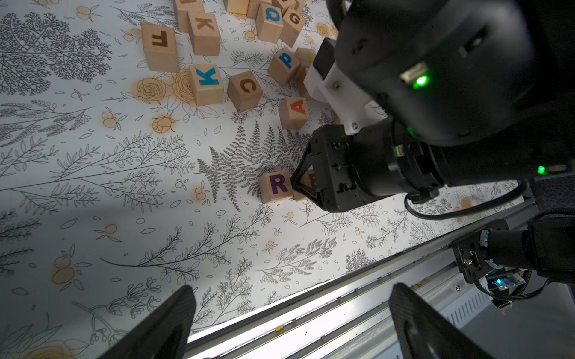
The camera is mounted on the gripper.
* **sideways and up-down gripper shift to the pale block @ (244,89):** 0.054 meters left, then 0.068 meters up
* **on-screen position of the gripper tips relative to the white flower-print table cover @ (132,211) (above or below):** below
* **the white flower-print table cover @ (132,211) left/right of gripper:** left
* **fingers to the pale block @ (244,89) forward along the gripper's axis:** 0.197 meters
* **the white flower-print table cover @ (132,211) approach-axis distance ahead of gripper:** 0.096 meters
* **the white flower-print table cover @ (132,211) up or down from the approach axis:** down
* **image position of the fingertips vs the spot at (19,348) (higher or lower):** higher
